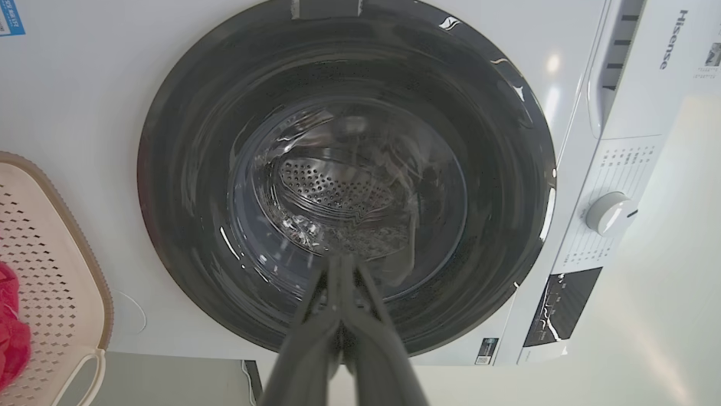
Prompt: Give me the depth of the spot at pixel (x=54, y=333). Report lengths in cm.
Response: 50

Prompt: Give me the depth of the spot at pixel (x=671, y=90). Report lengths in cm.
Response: 42

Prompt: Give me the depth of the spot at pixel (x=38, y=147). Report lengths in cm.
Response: 47

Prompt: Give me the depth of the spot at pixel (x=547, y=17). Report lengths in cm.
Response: 39

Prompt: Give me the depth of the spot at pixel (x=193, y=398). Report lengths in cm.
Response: 104

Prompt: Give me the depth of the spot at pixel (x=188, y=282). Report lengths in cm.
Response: 53

